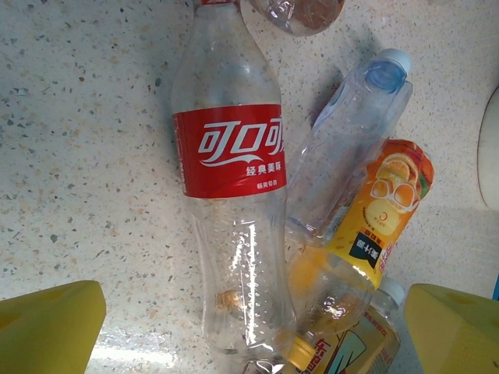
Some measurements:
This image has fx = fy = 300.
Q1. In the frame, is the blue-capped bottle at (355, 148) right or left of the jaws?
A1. right

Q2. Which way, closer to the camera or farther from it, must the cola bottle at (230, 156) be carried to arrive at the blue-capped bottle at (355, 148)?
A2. farther

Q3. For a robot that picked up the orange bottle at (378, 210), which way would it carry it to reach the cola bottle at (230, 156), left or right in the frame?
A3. left

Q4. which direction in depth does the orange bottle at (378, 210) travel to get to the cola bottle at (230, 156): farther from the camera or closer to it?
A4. closer

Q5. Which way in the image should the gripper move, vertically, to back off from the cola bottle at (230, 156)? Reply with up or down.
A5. down

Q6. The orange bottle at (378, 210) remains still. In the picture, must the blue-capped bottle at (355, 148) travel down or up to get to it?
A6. down

